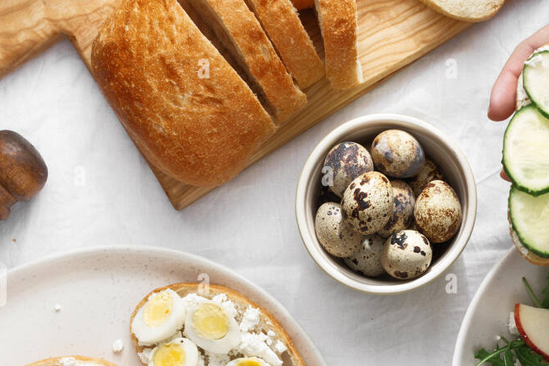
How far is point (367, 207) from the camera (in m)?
0.98
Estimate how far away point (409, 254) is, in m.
0.99
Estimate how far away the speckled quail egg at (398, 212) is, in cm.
99.9
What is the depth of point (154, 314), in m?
1.02
